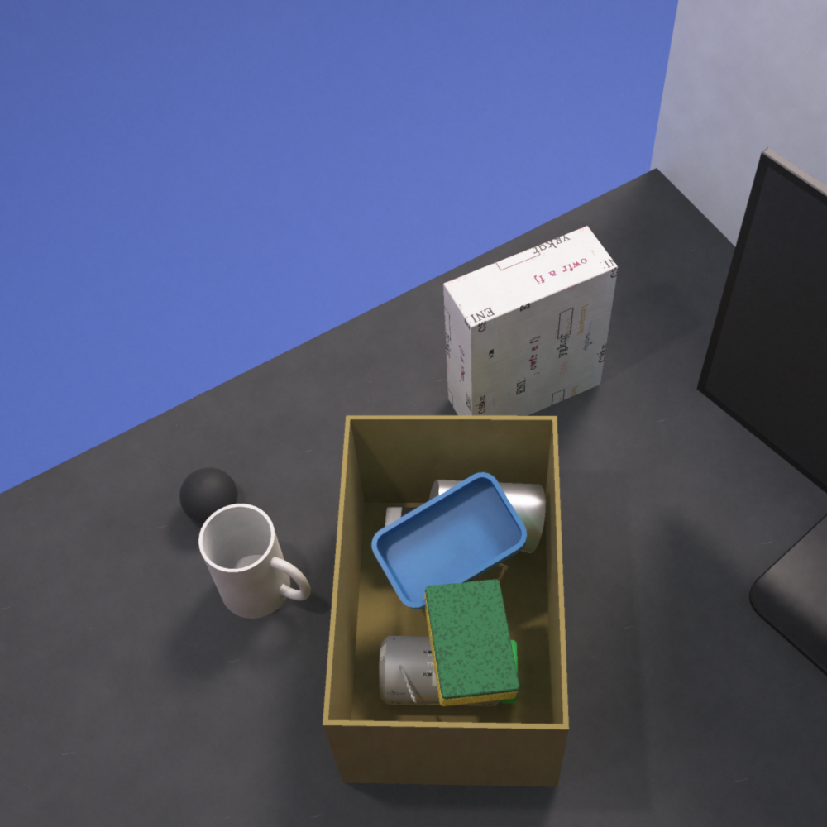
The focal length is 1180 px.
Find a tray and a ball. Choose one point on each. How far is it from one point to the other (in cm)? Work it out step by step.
Tray: at (450, 538), depth ≈ 111.2 cm
Ball: at (207, 493), depth ≈ 122.0 cm
Gap across the image ≈ 24.9 cm
Depth gap = 122.0 − 111.2 = 10.8 cm
Distance = √(gap across the image² + depth gap²) = √(24.9² + 10.8²) = 27.1 cm
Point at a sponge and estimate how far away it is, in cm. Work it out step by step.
Pixel: (470, 642)
Edges: (462, 582), (480, 701)
Size in the image = √((480 − 462)² + (701 − 582)²) = 120 px
Actual size ≈ 10.8 cm
Depth = focal length × actual size ÷ size in the image = 1180 × 10.8 ÷ 120 = 106.2 cm
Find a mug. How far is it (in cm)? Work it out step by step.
Pixel: (241, 548)
Edges: (214, 578), (279, 546)
Size in the image = √((279 − 214)² + (578 − 546)²) = 72 px
Actual size ≈ 6.9 cm
Depth = focal length × actual size ÷ size in the image = 1180 × 6.9 ÷ 72 = 113.1 cm
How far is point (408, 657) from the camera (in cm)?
110.4
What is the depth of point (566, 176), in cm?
255.2
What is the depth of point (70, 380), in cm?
232.6
